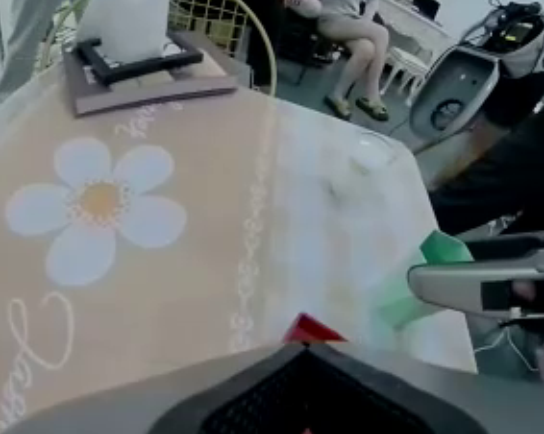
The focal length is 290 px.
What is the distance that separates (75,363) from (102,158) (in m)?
0.206

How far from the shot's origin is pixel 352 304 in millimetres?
270

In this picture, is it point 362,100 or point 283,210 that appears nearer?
point 283,210

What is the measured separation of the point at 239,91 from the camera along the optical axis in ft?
1.443

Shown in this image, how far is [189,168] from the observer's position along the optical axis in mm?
318

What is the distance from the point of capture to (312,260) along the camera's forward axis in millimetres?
290

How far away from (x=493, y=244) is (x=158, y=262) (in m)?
0.296

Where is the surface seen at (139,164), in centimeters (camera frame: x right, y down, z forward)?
(-14.5, -5.6, 30.1)

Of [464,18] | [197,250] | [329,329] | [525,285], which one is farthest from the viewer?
[464,18]

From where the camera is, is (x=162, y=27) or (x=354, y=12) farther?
(x=354, y=12)

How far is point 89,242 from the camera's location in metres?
0.236

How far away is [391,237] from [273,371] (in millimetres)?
295

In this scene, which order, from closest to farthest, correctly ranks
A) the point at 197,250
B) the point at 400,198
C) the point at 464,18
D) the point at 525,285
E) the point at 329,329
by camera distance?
the point at 525,285, the point at 329,329, the point at 197,250, the point at 400,198, the point at 464,18

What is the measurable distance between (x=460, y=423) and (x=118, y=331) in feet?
0.731

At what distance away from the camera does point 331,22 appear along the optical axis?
5.505ft

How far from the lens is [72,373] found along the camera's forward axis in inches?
6.87

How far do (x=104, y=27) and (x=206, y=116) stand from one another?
0.176 m

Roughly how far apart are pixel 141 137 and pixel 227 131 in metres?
0.110

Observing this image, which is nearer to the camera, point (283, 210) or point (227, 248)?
point (227, 248)

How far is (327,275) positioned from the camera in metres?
0.284

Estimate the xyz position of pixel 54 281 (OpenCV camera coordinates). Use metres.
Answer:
(-0.176, 0.053, 0.208)

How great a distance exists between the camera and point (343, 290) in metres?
0.277

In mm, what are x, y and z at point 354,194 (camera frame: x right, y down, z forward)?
(105, -28, 358)
